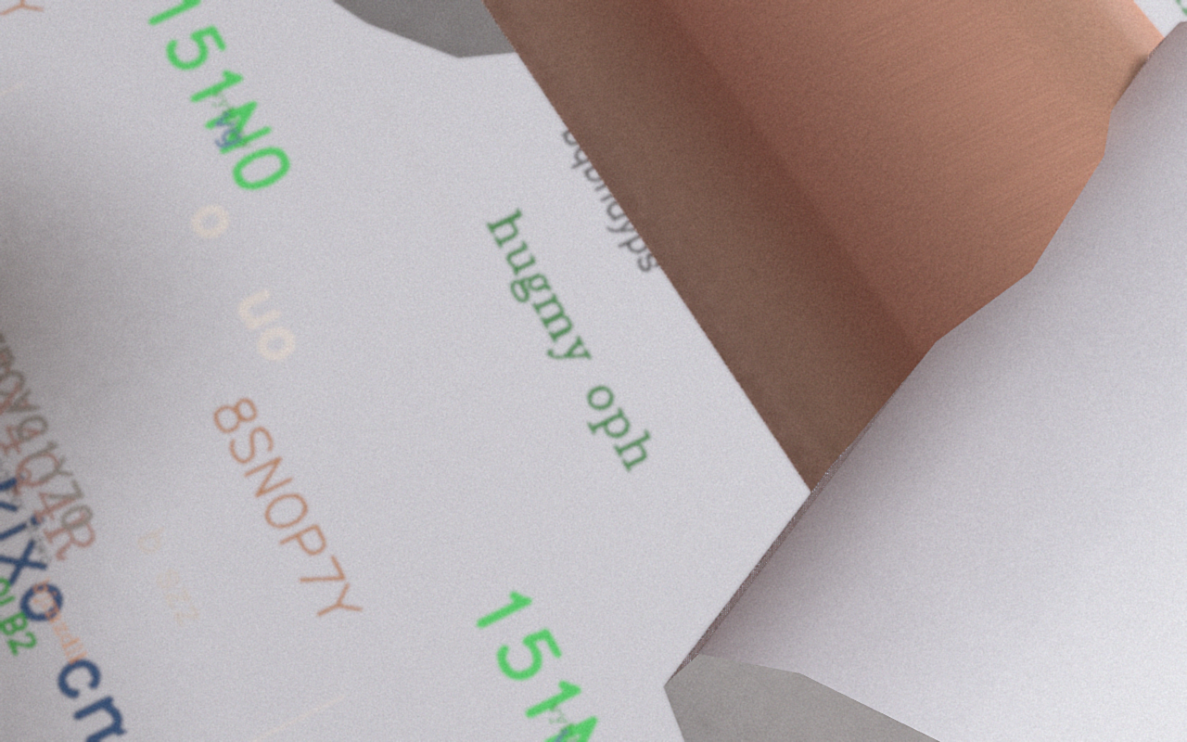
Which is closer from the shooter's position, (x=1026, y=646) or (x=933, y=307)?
(x=1026, y=646)

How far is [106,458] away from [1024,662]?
428 millimetres

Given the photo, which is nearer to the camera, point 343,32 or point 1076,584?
point 1076,584

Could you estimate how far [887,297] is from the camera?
0.436m

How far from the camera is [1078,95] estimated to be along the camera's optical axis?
0.444 m

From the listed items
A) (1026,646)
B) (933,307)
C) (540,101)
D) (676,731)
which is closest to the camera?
(1026,646)

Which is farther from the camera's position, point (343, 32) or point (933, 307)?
point (343, 32)

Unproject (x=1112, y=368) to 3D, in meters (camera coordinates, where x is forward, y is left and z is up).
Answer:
(0.407, -0.060, 0.000)

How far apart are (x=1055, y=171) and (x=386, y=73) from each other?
0.405 m

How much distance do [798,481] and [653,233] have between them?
30.8 cm

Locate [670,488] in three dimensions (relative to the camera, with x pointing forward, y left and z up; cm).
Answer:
(78.2, -1.7, -2.6)

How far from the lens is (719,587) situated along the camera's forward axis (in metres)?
0.772

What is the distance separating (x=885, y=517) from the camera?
409mm

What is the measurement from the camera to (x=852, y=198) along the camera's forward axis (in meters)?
0.444

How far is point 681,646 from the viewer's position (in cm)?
76.7

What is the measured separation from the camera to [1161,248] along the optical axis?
415 millimetres

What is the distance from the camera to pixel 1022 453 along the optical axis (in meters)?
0.404

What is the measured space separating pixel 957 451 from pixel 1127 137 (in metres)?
0.052

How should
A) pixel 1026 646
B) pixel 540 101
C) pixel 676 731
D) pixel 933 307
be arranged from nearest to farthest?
pixel 1026 646 < pixel 933 307 < pixel 676 731 < pixel 540 101

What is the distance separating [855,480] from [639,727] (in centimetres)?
34.7

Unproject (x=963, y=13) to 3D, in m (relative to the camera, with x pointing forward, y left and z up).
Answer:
(0.452, -0.047, 0.046)

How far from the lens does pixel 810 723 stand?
0.409 meters

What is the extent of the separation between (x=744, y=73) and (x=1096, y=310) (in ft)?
0.225
